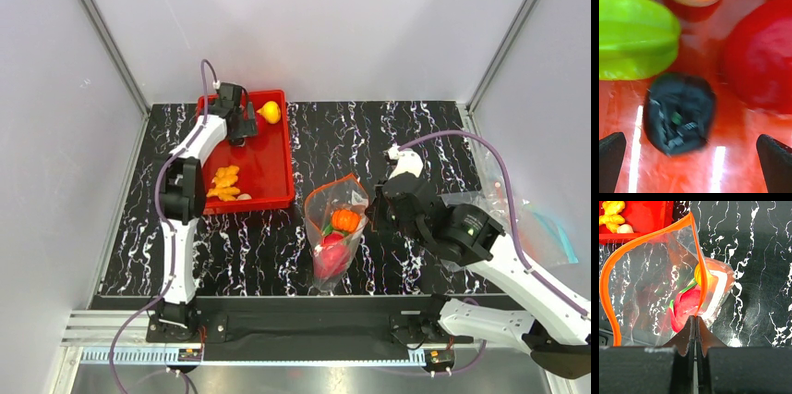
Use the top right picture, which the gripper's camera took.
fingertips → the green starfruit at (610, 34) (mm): 84
